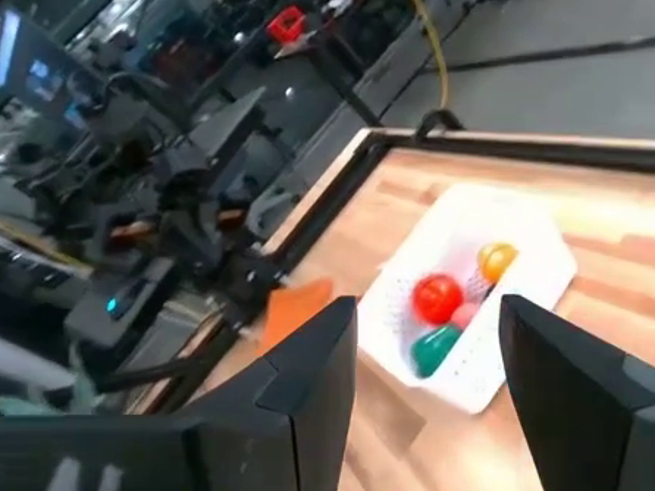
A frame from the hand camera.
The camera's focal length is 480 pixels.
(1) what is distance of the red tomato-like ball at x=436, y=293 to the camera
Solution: roughly 48.8 centimetres
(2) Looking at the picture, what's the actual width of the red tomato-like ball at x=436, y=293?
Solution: roughly 4.9 centimetres
